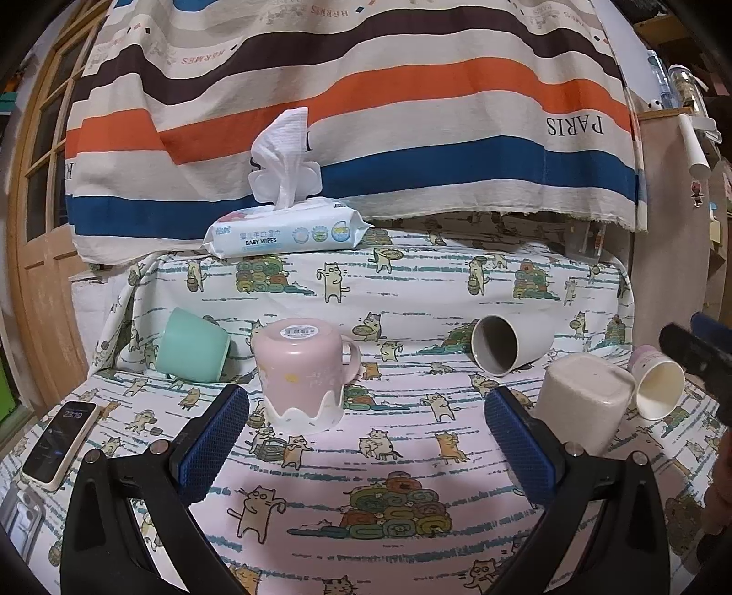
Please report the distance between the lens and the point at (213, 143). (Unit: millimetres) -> Maybe 317 mm.
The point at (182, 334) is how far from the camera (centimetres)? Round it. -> It's 29 cm away.
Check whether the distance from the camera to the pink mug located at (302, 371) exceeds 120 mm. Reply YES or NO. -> YES
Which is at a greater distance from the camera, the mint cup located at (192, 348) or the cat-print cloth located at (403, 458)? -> Farther: the mint cup
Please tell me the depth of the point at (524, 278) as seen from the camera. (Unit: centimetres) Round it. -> The depth is 37 cm.
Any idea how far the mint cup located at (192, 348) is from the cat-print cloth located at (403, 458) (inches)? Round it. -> Roughly 11 in in a straight line.
